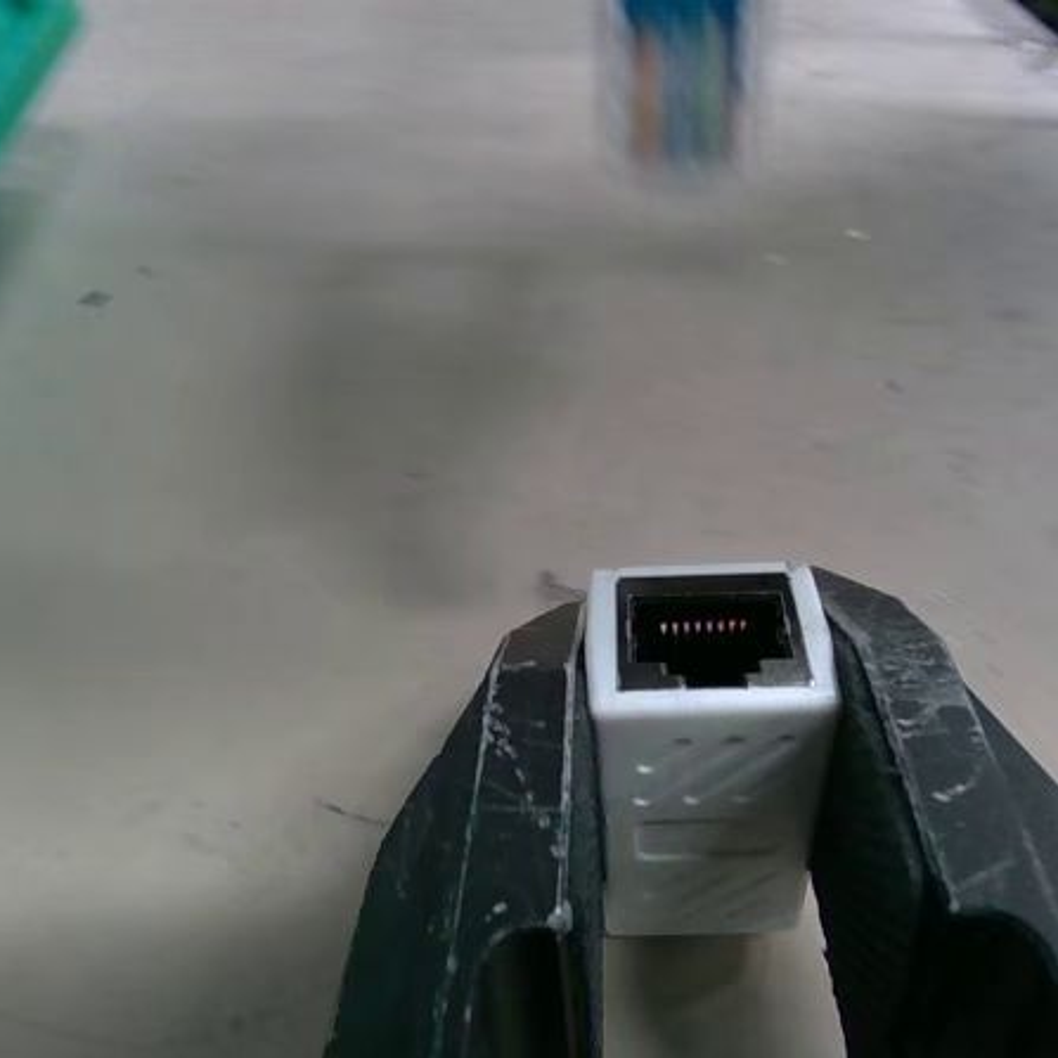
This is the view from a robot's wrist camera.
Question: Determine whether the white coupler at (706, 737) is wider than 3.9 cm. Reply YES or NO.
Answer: NO

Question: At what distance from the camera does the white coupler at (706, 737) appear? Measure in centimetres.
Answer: 7.3 cm, roughly.

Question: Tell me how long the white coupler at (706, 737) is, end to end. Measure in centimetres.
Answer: Roughly 3.4 cm.

